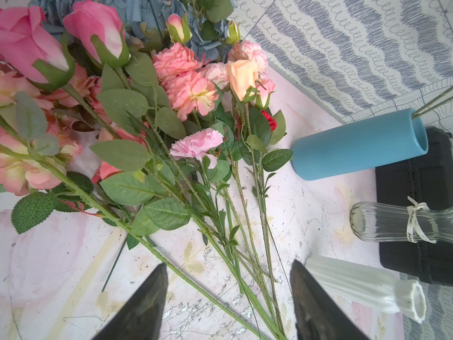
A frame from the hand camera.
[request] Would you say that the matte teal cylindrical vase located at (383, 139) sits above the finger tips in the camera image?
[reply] Yes.
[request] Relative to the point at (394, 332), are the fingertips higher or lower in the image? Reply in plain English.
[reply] The fingertips are higher in the image.
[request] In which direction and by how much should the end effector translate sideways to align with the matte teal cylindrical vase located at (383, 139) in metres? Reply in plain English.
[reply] About 0.245 m right.
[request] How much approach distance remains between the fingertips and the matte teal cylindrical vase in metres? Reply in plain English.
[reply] Something like 0.224 m.
